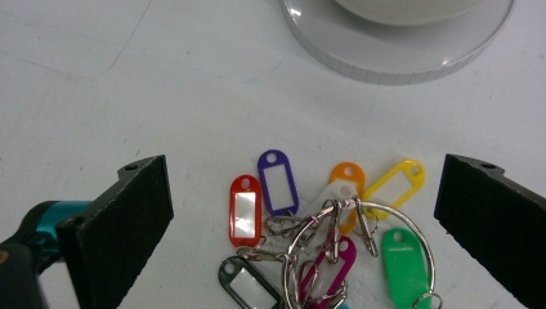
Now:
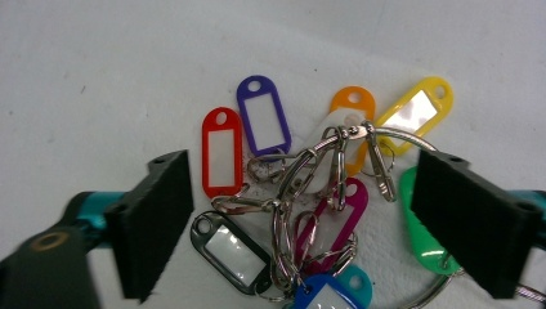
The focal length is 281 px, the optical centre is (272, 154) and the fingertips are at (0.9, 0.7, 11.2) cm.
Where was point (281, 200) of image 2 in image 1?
[290, 254]
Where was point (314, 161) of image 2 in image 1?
[316, 225]
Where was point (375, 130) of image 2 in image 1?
[362, 204]
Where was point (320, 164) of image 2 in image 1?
[320, 225]
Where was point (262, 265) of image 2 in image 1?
[273, 302]
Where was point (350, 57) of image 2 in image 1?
[347, 138]
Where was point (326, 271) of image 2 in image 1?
out of view
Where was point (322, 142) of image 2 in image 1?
[322, 211]
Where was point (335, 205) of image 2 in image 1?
[331, 258]
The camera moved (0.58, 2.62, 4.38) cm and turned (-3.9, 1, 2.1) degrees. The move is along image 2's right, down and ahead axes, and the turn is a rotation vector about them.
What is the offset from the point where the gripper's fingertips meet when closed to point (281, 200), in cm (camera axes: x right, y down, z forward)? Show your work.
Match in image 1: (290, 254)
Lens distortion: small
Without the rotation = (290, 254) rotated by (3.9, -1, -2.1) degrees = (288, 232)
Parallax in y = 232 - 200 = 32 px
Pixels from centre = 232 - 154 = 78 px
Depth = (focal length × move down - pixels from centre × move ahead) / parallax = (281 × 2.62 - 78 × 4.38) / 32 = (736.22 - 341.64) / 32 = 394.58 / 32 = 12.3 cm
Right of the camera = (x - centre x) × depth / focal length = (281 - 272) × 12.3 / 281 = 0.4 cm
Down from the camera = (y - centre y) × depth / focal length = (200 - 154) × 12.3 / 281 = 2.0 cm
Offset = (right, down, depth) - fingertips = (0.4, 2.0, 12.3) - (0.9, 0.7, 11.2) = (-0.5, 1.3, 1.1) cm
Would the fingertips close on that exact spot? maybe
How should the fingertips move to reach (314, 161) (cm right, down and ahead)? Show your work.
Match in image 1: (316, 225)
Lens distortion: small
Without the rotation = (316, 225) rotated by (3.9, -1, -2.1) degrees = (313, 203)
Parallax in y = 203 - 161 = 42 px
Pixels from centre = 203 - 154 = 49 px
Depth = (focal length × move down - pixels from centre × move ahead) / parallax = (281 × 2.62 - 49 × 4.38) / 42 = (736.22 - 214.62) / 42 = 521.6 / 42 = 12.4 cm
Right of the camera = (x - centre x) × depth / focal length = (314 - 272) × 12.4 / 281 = 1.9 cm
Down from the camera = (y - centre y) × depth / focal length = (161 - 154) × 12.4 / 281 = 0.3 cm
Offset = (right, down, depth) - fingertips = (1.9, 0.3, 12.4) - (0.9, 0.7, 11.2) = (1.0, -0.4, 1.2) cm
Would the fingertips close on that exact spot? maybe
